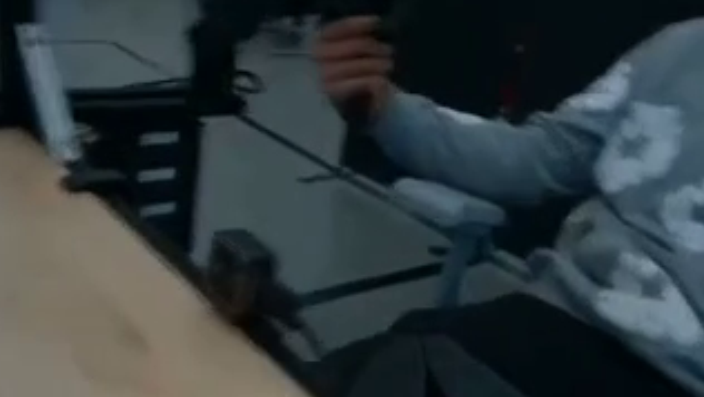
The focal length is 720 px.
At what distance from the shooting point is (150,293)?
514 mm

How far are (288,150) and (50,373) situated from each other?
328.9cm

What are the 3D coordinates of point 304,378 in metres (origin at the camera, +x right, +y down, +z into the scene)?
(-0.029, 0.109, 0.433)

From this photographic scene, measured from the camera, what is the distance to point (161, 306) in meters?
0.501

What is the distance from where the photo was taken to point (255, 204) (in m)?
2.936

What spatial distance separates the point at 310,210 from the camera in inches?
117.30

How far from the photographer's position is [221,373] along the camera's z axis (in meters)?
0.439

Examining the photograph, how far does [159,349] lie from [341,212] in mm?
2559

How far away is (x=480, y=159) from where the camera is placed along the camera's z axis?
821mm

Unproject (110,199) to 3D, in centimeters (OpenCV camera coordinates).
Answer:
(-21.7, 0.2, 65.1)

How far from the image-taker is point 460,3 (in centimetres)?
274.9

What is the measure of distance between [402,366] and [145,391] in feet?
1.160

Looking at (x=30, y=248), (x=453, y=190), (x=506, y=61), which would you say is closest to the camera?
(x=30, y=248)

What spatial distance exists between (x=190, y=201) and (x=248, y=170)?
2362 millimetres

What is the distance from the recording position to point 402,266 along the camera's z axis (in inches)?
102.47

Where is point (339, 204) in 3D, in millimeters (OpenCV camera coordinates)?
(-51, 28, 3088)

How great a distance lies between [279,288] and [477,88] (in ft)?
7.795

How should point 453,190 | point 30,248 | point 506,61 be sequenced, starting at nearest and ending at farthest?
point 30,248, point 453,190, point 506,61

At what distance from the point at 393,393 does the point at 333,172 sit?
11.078 feet

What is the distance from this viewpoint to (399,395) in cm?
8.2

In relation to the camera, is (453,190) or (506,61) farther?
(506,61)
